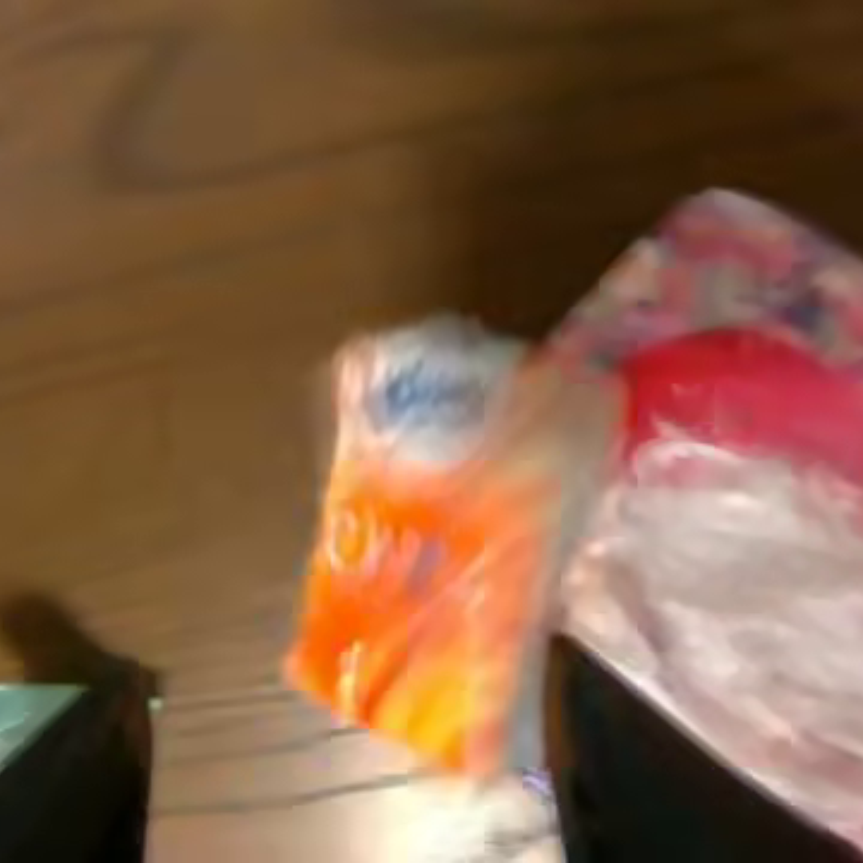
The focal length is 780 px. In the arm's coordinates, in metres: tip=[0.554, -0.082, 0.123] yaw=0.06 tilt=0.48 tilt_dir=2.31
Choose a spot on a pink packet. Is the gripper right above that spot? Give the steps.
Pink packet: at (811, 552)
Going straight down, the gripper lands at: (468, 526)
Gap right in the picture ≈ 0.067 m
Gap up in the picture ≈ 0.013 m (measured parallel to the ground, though from here the point appears below the landing spot)
Picture right, in the arm's axes = (cos(yaw), sin(yaw)) = (cos(0.06), sin(0.06)) = (0.998, 0.060)
Picture up, in the arm's axes = (-sin(yaw), cos(yaw)) = (-0.060, 0.998)
Move = gap right × picture right + gap up × picture up = 0.067 × (0.998, 0.060) + 0.013 × (-0.060, 0.998) = (0.066, 0.017) m
Goal = tip + move = (0.554, -0.082) + (0.066, 0.017) = (0.620, -0.065) m
Length of the move = √(0.066² + 0.017²) = 0.068 m
Lined up (within 0.02 m)? 0.068 ≥ 0.02, so no
